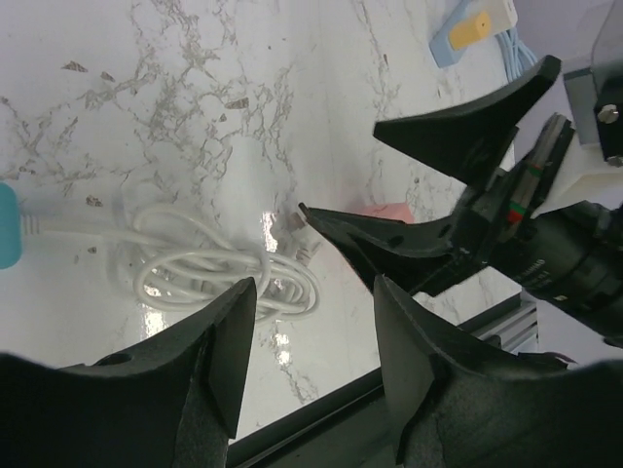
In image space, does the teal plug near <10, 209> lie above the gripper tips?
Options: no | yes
yes
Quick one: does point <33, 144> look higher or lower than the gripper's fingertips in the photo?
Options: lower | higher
higher
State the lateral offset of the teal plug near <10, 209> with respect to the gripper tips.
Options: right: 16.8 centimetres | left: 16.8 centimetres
left: 16.8 centimetres
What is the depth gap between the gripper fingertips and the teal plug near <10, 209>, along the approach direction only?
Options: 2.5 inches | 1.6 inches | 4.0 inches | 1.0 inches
2.5 inches
